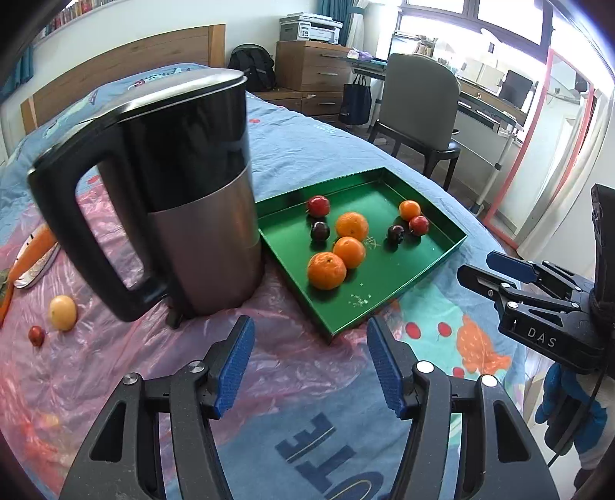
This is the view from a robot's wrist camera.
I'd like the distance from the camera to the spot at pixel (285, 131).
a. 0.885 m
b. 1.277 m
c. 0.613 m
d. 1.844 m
c
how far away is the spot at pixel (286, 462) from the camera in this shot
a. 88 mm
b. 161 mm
b
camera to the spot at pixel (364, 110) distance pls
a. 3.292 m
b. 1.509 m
b
